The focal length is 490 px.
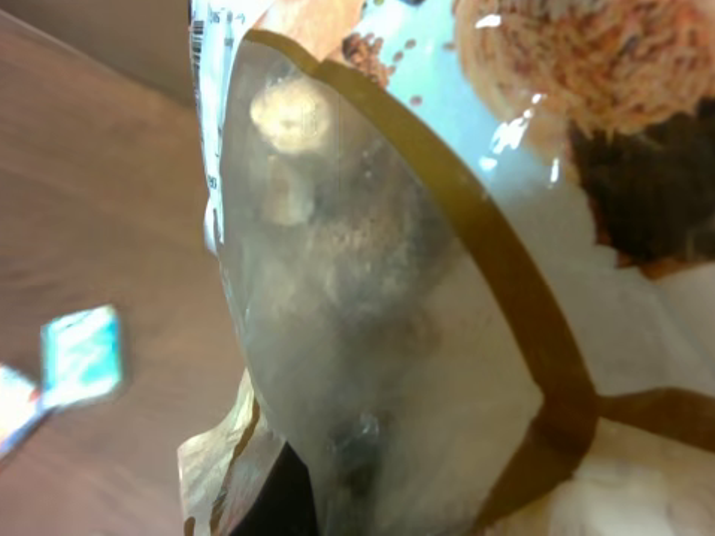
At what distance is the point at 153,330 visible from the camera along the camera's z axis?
45.9 centimetres

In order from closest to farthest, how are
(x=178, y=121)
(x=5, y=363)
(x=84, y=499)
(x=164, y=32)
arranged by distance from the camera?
(x=84, y=499), (x=5, y=363), (x=164, y=32), (x=178, y=121)

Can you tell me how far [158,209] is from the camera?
516mm

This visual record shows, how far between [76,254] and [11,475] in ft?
0.663

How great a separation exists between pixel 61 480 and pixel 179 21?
0.449 metres

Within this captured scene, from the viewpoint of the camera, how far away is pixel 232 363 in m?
0.452

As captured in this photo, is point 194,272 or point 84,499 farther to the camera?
point 194,272

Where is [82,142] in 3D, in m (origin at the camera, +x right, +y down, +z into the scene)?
(-0.307, -0.140, 0.546)

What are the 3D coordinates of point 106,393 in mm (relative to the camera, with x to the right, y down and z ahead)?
(-220, 110, 429)

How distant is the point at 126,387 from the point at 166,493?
0.099 m

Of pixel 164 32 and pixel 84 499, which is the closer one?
pixel 84 499

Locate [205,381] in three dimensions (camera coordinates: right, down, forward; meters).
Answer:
(-0.137, 0.103, 0.442)

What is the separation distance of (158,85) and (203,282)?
0.274 metres

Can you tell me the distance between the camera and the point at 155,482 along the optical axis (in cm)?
40.3

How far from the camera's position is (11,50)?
1.956 ft

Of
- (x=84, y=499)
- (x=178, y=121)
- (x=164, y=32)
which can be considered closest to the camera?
(x=84, y=499)

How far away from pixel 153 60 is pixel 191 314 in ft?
1.080

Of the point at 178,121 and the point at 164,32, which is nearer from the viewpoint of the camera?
the point at 164,32

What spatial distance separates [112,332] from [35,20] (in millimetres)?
464

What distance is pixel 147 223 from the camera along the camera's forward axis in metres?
0.508

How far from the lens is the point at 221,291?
48.1cm

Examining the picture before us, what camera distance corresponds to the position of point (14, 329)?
0.448 meters

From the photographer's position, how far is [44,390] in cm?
40.8
